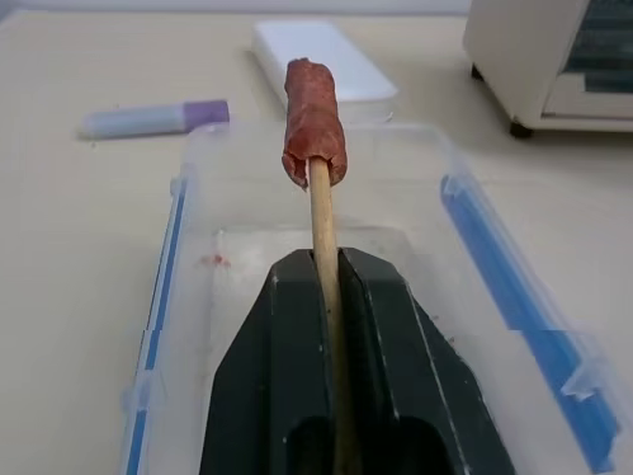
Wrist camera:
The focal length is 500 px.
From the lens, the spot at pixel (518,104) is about 36.7 cm away.
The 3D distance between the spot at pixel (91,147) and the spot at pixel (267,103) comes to 14.5 cm.
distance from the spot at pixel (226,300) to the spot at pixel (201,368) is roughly 4.3 cm
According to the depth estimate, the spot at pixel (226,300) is 23.6 cm from the camera.
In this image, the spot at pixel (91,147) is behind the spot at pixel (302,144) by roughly 22.7 cm.
